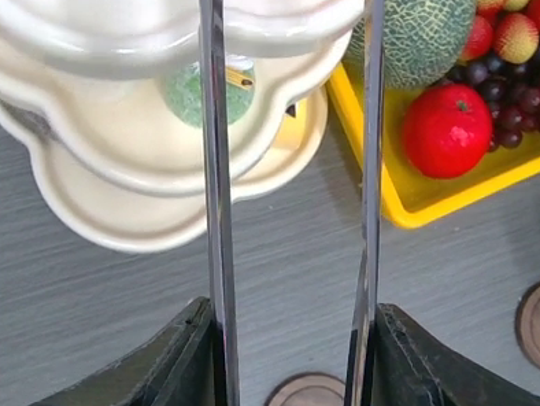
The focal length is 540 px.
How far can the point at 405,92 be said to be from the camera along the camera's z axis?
488mm

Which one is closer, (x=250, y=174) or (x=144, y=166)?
(x=144, y=166)

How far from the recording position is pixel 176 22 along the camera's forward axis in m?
0.217

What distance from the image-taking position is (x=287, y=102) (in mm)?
335

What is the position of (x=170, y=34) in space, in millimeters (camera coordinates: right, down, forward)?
(-37, -63, 213)

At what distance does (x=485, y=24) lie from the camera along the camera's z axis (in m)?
0.455

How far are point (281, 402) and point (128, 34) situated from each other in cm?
32.5

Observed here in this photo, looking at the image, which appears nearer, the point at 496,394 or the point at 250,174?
the point at 496,394

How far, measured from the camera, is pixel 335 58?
1.146ft

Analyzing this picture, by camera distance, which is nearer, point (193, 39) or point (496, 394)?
point (496, 394)

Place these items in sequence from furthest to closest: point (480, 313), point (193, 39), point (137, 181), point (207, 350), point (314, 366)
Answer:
1. point (480, 313)
2. point (314, 366)
3. point (137, 181)
4. point (193, 39)
5. point (207, 350)

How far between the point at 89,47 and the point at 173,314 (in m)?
0.278

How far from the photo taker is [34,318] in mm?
425

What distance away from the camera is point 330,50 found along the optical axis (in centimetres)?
35.0

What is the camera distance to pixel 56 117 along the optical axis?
0.305 meters

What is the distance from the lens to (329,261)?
467mm

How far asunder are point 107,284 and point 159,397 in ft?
1.229

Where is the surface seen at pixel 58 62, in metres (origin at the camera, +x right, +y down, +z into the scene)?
(-0.078, -0.051, 0.208)

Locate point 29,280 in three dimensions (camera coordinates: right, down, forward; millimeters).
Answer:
(-187, 61, 429)

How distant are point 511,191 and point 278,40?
14.41 inches

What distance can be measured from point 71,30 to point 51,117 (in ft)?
0.359

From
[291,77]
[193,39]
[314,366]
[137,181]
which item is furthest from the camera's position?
[314,366]

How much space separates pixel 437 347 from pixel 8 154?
0.423m
